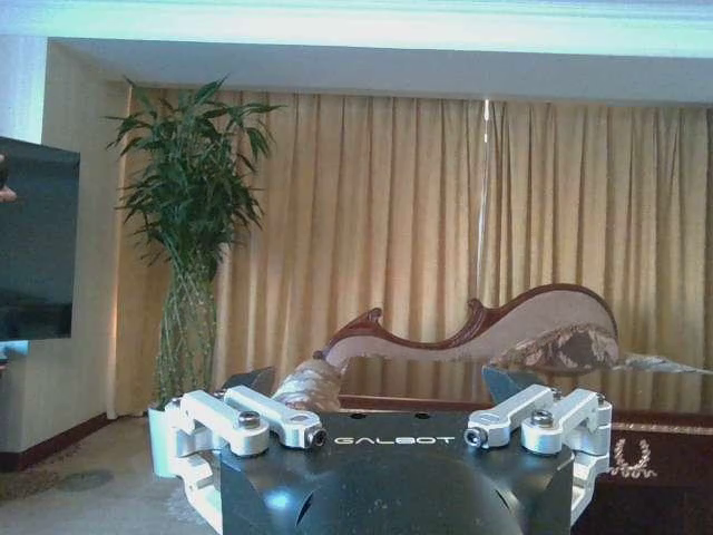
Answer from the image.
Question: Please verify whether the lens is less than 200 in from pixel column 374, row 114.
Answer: yes

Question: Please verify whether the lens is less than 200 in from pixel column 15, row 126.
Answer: yes

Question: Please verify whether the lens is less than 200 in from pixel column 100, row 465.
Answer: yes

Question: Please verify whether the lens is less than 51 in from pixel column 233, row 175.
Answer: no

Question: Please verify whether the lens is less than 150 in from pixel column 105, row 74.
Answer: yes

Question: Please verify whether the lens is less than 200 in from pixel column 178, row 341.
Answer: yes

